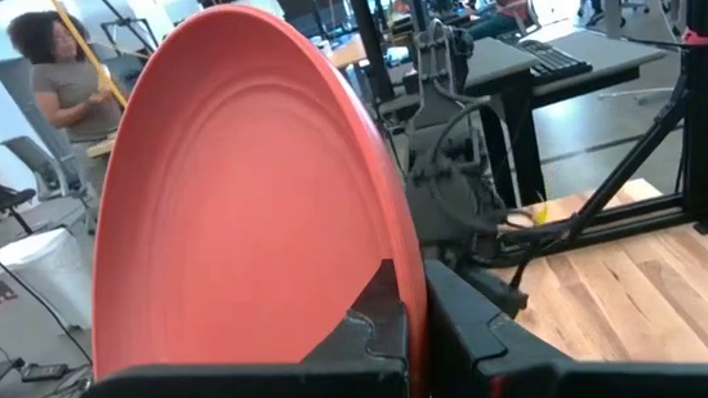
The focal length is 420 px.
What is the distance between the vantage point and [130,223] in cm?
20.2

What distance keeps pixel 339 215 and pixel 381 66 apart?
1173 mm

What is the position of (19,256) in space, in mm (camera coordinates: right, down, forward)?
(-1950, 341, 2535)

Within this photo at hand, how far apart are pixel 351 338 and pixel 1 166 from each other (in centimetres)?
622.8

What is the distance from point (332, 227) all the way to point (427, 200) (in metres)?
0.235

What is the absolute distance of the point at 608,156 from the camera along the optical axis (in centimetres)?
242.9

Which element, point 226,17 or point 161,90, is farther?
point 161,90

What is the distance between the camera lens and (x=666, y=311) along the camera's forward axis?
557 millimetres

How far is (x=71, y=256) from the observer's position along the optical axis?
8.777 feet

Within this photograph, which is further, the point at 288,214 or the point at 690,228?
the point at 690,228

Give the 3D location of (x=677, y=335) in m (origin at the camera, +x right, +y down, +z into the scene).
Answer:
(0.427, 0.180, 0.518)

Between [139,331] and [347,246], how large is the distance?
0.123 metres

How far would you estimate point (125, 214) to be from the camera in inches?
7.94

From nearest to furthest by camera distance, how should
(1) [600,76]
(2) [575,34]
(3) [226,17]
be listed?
(3) [226,17], (1) [600,76], (2) [575,34]

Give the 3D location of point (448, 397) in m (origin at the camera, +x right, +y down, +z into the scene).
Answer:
(0.017, 0.036, 0.073)

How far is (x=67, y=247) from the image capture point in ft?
8.714

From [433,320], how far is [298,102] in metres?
0.092

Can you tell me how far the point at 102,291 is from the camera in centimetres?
19.9

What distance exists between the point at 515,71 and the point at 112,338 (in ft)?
3.895

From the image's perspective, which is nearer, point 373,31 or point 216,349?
point 216,349

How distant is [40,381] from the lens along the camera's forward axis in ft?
7.828

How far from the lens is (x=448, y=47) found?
0.515 meters

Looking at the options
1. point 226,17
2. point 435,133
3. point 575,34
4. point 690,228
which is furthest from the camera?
point 575,34
